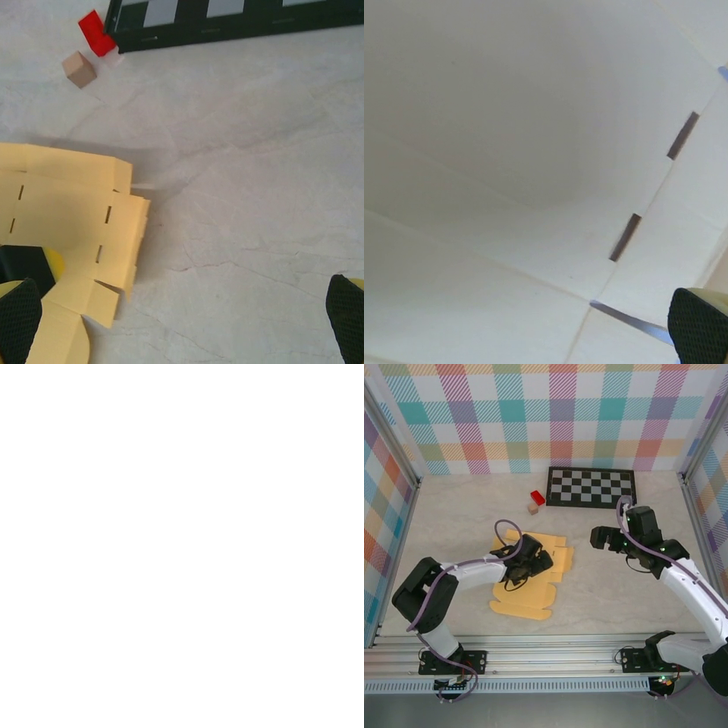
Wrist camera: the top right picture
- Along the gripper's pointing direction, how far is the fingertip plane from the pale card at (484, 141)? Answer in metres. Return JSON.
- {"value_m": 0.036}
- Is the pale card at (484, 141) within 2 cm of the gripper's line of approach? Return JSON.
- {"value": false}
